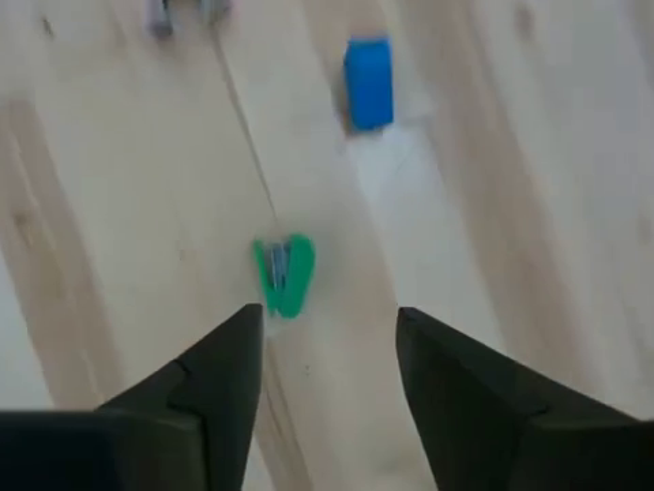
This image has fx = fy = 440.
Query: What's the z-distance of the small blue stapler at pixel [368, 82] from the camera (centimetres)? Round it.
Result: 20 centimetres
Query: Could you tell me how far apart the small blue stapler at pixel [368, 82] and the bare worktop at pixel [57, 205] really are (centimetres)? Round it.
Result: 16 centimetres
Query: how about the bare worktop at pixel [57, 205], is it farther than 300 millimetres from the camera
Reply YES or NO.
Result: NO
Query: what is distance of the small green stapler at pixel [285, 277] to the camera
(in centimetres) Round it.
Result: 20 centimetres
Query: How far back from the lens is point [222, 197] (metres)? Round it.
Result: 0.21 metres
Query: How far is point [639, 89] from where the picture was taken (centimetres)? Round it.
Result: 23 centimetres
